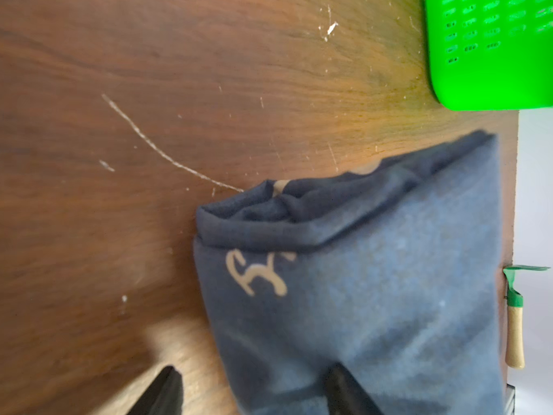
**Along the direction of approach, how far does the green basket at (534, 78) lie ahead of the tips, in inches?**
5.4

**How far must the end effector travel sideways and vertically to aim directly at the green basket at (534, 78), in inches? Use signs: + is right and up.**
[7.5, 3.0]

